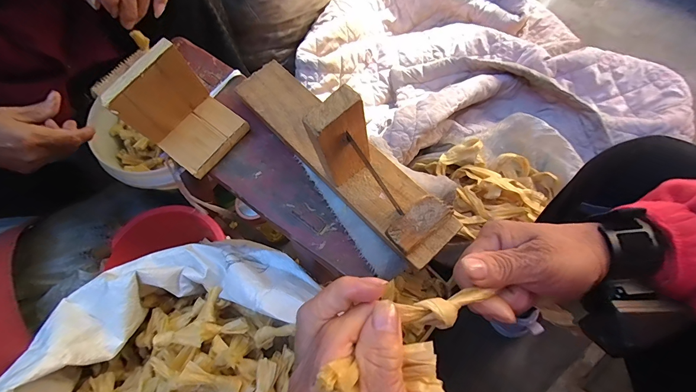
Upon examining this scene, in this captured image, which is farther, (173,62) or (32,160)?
(32,160)

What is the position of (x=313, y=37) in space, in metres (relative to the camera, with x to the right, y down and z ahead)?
(-0.079, -0.368, 0.786)

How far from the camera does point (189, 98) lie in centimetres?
37.0

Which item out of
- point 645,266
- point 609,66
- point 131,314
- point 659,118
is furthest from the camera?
point 609,66

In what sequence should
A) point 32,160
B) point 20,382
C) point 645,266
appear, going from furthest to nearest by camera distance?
point 32,160
point 20,382
point 645,266

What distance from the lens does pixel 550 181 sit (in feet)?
2.132

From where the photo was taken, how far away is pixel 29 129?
0.390m

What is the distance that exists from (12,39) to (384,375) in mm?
660

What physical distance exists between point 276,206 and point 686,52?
118.7 cm

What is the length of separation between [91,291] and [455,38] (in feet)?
2.849

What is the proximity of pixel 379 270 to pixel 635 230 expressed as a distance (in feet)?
0.636

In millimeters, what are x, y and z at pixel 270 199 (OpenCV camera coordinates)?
(-80, 4, 349)

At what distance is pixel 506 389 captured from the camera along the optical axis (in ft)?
2.048

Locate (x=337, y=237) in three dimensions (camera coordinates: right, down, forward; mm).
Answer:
(-10, 41, 329)

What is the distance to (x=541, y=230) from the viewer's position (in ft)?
0.768

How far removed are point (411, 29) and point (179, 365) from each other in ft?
3.082

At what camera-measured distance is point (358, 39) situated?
0.843m

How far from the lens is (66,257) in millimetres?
617

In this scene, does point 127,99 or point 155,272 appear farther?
point 155,272

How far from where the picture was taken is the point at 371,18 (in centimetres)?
89.9

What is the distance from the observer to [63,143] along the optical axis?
411 millimetres

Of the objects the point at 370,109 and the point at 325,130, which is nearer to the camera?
the point at 325,130

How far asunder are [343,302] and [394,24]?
93.3 centimetres
